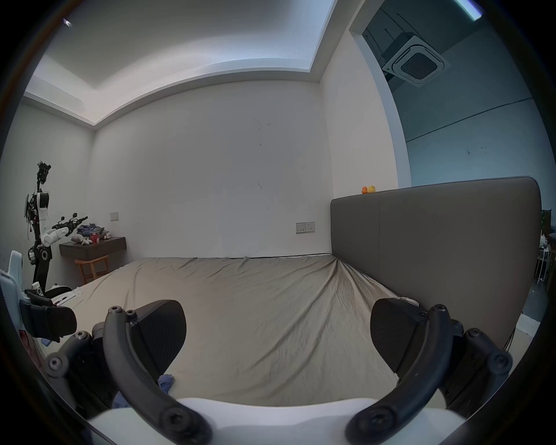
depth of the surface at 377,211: 0.8 m.
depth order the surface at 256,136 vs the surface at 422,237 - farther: The surface at 256,136.
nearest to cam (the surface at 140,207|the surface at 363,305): The surface at 363,305.
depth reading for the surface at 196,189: 1.4 m.
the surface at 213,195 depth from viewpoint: 1.4 m.
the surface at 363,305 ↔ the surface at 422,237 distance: 0.4 m.
